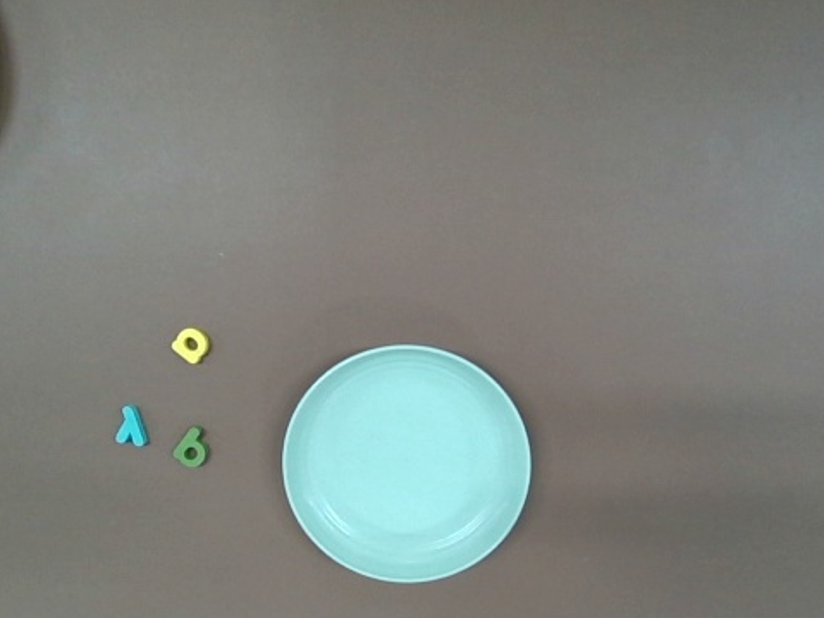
Q: Edge to edge, how wide is the blue plate? Report lengths in cm. Return JSON.
A: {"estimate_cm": 19.8}
